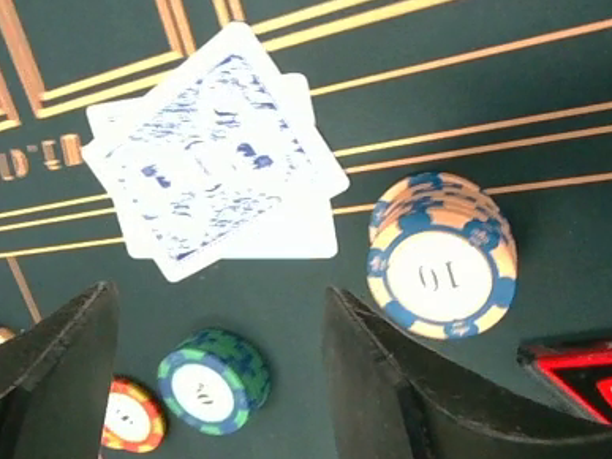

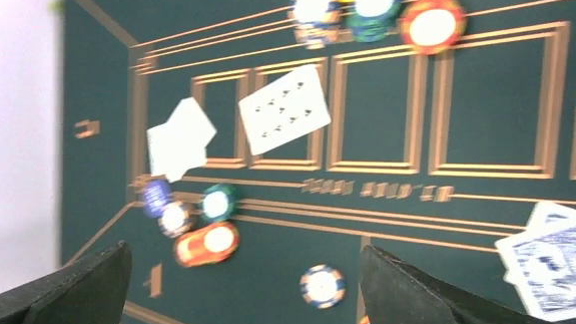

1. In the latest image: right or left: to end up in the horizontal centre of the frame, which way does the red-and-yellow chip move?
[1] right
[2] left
2
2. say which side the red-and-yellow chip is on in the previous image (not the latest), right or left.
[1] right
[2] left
2
